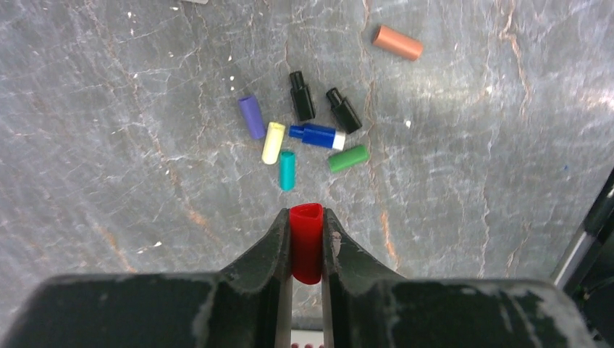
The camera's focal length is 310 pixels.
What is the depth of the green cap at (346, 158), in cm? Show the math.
Actual size ≈ 3.1 cm
Edges: (329, 165), (367, 151)
Size in the image = √((367 - 329)² + (165 - 151)²) = 40 px
Depth = focal length × actual size / size in the image = 310 × 3.1 / 40 = 24.0 cm
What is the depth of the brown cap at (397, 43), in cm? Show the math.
Actual size ≈ 3.2 cm
Edges: (375, 33), (420, 54)
Size in the image = √((420 - 375)² + (54 - 33)²) = 50 px
Depth = focal length × actual size / size in the image = 310 × 3.2 / 50 = 19.8 cm
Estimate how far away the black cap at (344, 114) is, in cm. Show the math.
Actual size ≈ 3.3 cm
Edges: (330, 90), (354, 130)
Size in the image = √((354 - 330)² + (130 - 90)²) = 47 px
Depth = focal length × actual size / size in the image = 310 × 3.3 / 47 = 21.8 cm
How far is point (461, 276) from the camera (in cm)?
29.8
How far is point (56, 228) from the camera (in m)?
0.306
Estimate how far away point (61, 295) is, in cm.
3.4
